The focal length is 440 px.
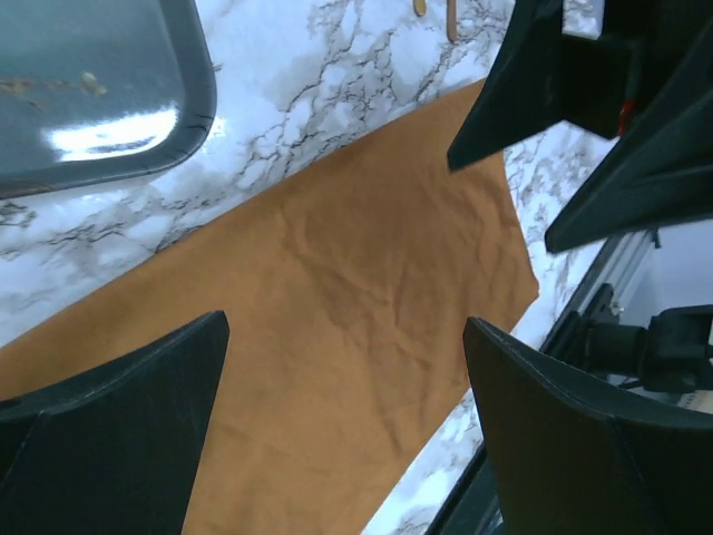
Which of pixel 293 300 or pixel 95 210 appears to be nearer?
pixel 95 210

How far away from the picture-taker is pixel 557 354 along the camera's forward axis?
1.653 ft

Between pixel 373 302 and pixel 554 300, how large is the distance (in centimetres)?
28.5

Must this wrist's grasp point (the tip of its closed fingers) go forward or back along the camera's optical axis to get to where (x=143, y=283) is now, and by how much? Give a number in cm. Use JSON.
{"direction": "forward", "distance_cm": 6.8}

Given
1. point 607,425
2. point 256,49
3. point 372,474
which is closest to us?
point 607,425

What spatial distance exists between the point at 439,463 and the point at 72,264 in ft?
1.03

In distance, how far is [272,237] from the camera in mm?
264

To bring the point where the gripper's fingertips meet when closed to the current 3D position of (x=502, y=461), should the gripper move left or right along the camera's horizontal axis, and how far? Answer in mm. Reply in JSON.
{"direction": "right", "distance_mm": 41}

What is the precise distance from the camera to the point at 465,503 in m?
0.40

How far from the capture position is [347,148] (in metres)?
0.30

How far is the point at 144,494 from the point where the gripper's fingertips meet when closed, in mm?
74

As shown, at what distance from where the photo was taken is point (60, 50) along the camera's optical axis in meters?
0.19

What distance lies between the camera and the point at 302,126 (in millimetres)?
278

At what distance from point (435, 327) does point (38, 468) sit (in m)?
0.32

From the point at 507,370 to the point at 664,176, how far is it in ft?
0.40

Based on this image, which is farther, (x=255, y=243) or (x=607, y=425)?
(x=255, y=243)

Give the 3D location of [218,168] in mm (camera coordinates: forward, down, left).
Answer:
(243, -58, 78)

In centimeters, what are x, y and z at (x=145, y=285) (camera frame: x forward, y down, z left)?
(21.8, 0.7, 10.8)

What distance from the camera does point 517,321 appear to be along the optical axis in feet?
1.47

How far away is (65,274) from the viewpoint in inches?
7.72

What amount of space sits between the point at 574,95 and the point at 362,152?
136 millimetres

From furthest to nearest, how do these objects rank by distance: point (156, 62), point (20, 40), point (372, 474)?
point (372, 474), point (156, 62), point (20, 40)

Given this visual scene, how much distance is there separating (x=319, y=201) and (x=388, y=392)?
0.497 feet

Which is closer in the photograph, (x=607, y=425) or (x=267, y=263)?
(x=607, y=425)

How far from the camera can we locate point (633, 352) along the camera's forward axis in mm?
494

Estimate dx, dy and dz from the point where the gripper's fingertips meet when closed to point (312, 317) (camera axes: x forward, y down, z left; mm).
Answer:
(134, 10, 24)

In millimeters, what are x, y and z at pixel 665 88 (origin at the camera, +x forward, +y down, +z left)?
(156, -66, -110)
